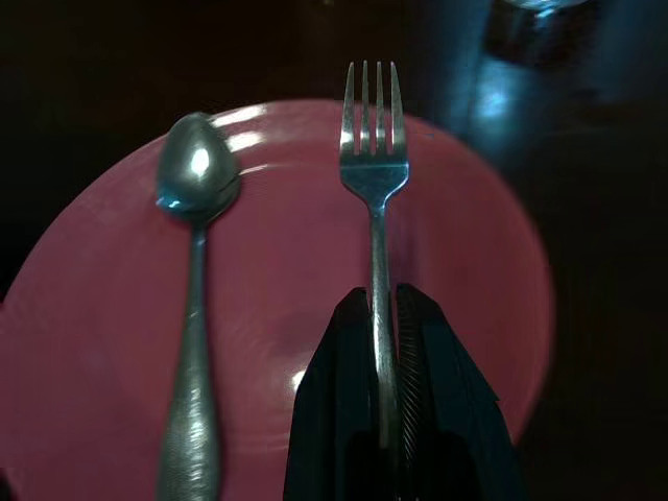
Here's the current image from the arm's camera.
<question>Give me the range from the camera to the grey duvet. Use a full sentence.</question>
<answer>The camera can't see the grey duvet from here.</answer>
<question>What's the distance to the point at (79, 317) from the camera position? Use a full sentence.</question>
<answer>In camera coordinates, the point at (79, 317) has a depth of 167 mm.</answer>
<question>Where in the image can you see the fork?</question>
<answer>(370, 157)</answer>
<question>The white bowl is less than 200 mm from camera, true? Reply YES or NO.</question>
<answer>This photo doesn't show any white bowl.</answer>
